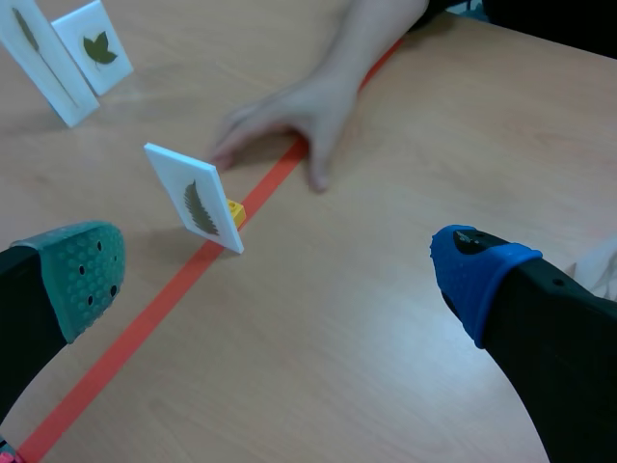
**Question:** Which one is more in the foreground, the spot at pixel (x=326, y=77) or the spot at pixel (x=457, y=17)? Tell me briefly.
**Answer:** Going with the spot at pixel (x=326, y=77).

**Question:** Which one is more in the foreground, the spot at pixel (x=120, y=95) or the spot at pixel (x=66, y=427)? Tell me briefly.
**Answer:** Going with the spot at pixel (x=66, y=427).

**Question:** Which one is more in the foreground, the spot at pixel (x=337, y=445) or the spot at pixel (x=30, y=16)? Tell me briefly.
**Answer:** Going with the spot at pixel (x=337, y=445).

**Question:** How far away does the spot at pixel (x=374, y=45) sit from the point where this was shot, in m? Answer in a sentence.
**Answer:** It's roughly 0.412 m from the lens.

